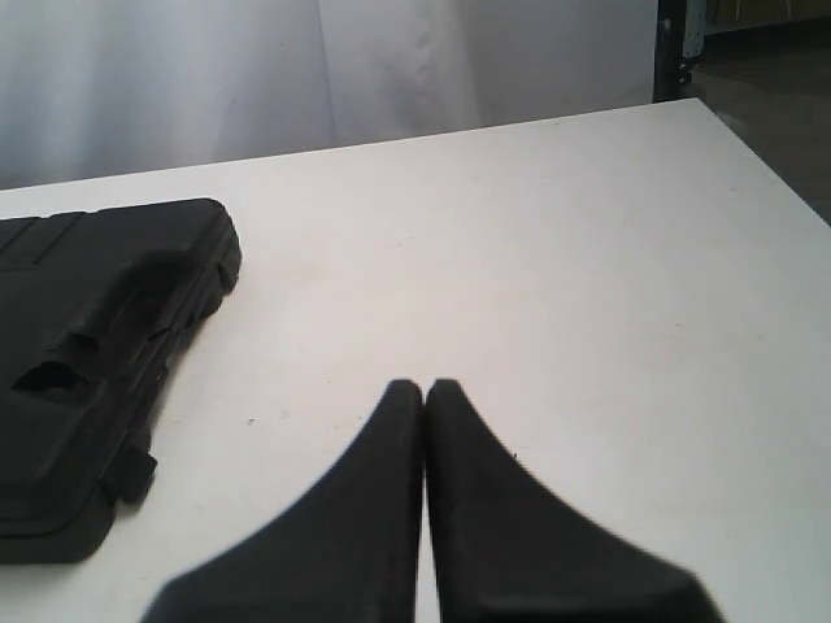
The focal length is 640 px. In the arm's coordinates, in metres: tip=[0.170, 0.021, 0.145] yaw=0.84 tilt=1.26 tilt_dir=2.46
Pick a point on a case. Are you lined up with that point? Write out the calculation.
Case: pixel (91, 352)
Spot straight below the gripper: below the picture
Error right in the picture ≈ -0.205 m
Error up in the picture ≈ 0.196 m
Picture right, in the arm's axes = (cos(yaw), sin(yaw)) = (cos(0.84), sin(0.84)) = (0.667, 0.745)
Picture up, in the arm's axes = (-sin(yaw), cos(yaw)) = (-0.745, 0.667)
Move = error right * picture right + error up * picture up = -0.205 * (0.667, 0.745) + 0.196 * (-0.745, 0.667) = (-0.283, -0.022) m
New position = tip + move = (0.170, 0.021) + (-0.283, -0.022) = (-0.113, -0.001) m
Distance to move = sqrt((-0.283)^2 + (-0.022)^2) = 0.284 m
Lined up (within 0.02 m)? 0.284 >= 0.02, so no
